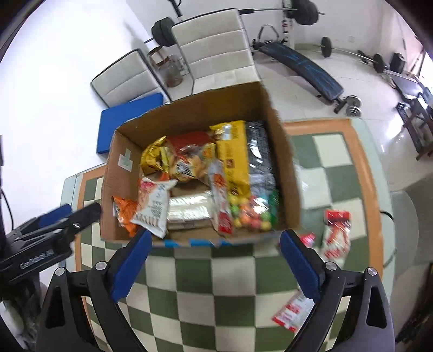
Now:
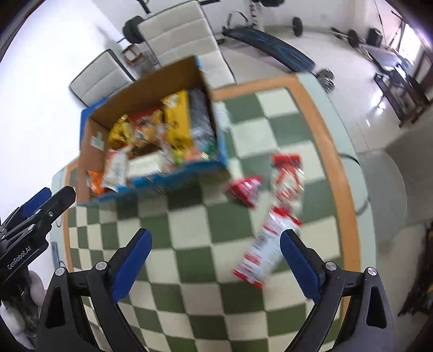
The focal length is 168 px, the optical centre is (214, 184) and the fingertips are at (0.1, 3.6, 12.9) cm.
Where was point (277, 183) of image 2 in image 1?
[328, 242]
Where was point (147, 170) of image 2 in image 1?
[193, 213]
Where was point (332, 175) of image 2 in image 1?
[372, 233]
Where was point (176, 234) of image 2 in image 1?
[218, 281]
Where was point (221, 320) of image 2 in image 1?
out of view
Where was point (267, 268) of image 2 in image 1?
[304, 316]
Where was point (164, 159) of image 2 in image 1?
[212, 201]
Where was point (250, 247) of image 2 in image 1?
[293, 299]
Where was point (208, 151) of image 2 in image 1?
[267, 203]
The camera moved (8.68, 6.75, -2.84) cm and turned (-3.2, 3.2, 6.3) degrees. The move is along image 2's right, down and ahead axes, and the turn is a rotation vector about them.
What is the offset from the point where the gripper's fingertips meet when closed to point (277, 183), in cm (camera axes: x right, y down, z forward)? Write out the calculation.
Match in image 1: (328, 242)
Lens distortion: too large to triangulate
Estimated depth ≈ 28.6 cm
Right of the camera ≈ 11.3 cm
Down from the camera ≈ -0.2 cm
From the fingertips = (right, down, depth) − fingertips = (11.3, -0.2, 28.6) − (0.1, 3.6, 12.9) = (11.2, -3.8, 15.7) cm
If I closed now, would that point be between the fingertips? no
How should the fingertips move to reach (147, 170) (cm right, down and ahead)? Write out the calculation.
Match in image 1: (193, 213)
Lens distortion: too large to triangulate
Estimated depth ≈ 31.2 cm
Right of the camera ≈ -13.3 cm
Down from the camera ≈ -2.8 cm
From the fingertips = (right, down, depth) − fingertips = (-13.3, -2.8, 31.2) − (0.1, 3.6, 12.9) = (-13.4, -6.4, 18.3) cm
If I closed now, would that point be between the fingertips? no
